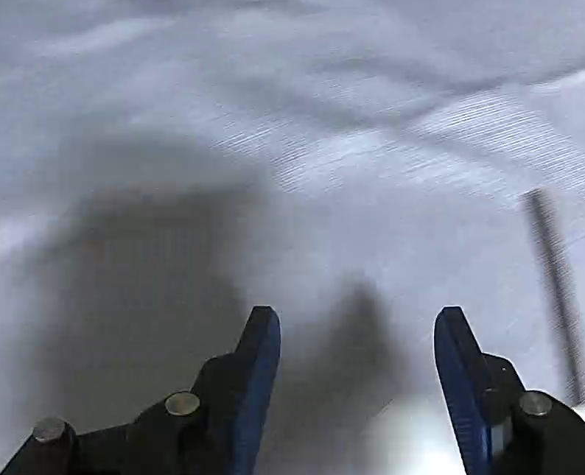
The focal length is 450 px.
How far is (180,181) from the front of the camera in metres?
0.187

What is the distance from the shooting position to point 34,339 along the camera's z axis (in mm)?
157

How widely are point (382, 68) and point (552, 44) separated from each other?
5.03 inches

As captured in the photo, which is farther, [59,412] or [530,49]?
[530,49]

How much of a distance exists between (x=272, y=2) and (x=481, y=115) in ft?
0.443

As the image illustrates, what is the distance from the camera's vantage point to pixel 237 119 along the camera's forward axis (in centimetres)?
20.1

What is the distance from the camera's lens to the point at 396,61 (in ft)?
0.721

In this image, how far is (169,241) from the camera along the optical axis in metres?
0.176

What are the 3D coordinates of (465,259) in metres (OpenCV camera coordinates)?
(0.070, 0.010, 0.176)

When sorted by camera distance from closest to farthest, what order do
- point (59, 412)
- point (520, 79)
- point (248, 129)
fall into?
point (59, 412)
point (248, 129)
point (520, 79)

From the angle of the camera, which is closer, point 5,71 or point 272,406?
point 272,406

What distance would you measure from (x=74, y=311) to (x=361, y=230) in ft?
0.393

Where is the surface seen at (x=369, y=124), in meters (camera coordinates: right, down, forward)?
(0.035, -0.052, 0.201)

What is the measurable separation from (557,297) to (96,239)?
195mm

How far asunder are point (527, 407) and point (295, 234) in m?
0.119

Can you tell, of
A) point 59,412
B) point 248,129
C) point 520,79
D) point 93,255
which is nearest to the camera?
point 59,412

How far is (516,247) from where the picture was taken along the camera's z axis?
178mm

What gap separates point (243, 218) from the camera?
181mm

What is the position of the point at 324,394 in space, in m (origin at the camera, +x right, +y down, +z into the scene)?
(0.010, 0.056, 0.154)

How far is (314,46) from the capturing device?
22.2cm

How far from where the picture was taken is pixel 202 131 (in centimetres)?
19.7
